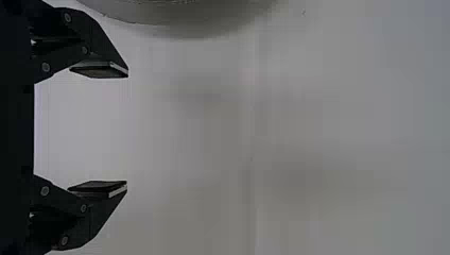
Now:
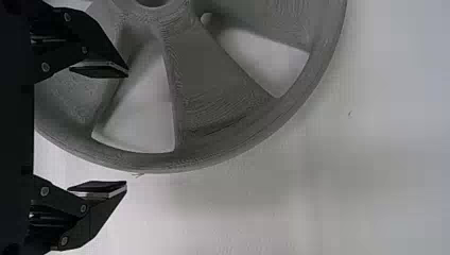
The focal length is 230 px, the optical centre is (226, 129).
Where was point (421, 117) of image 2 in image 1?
[359, 27]
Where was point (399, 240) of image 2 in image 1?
[324, 122]
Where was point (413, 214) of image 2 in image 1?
[338, 103]
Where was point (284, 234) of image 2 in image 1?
[235, 104]
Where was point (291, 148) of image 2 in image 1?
[251, 33]
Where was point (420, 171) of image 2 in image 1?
[349, 70]
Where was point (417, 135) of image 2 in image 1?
[353, 41]
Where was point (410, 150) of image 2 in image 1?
[345, 52]
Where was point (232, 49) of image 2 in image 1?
out of view
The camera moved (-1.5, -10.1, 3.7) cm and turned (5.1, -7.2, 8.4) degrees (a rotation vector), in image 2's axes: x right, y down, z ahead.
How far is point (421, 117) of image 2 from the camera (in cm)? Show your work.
Match in image 1: (359, 27)
Lens distortion: small
With the camera's turn undone = (359, 27) rotated by (-5.1, 7.2, -8.4) degrees = (378, 23)
Disparity in y = 23 - 117 = -94 px
Pixels from centre = 23 - 129 = -106 px
Depth = (focal length × move down - pixels from centre × move ahead) / disparity = (230 × (-10.1) - (-106) × 3.7) / (-94) = (-2323 - (-392.2)) / (-94) = -1930.8 / (-94) = 20.5 cm
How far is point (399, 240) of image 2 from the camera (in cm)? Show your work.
Match in image 1: (324, 122)
Lens distortion: small
With the camera's turn undone = (324, 122) rotated by (-5.1, 7.2, -8.4) degrees = (359, 125)
Disparity in y = 125 - 240 = -115 px
Pixels from centre = 125 - 129 = -4 px
Depth = (focal length × move down - pixels from centre × move ahead) / disparity = (230 × (-10.1) - (-4) × 3.7) / (-115) = (-2323 - (-14.8)) / (-115) = -2308.2 / (-115) = 20.1 cm
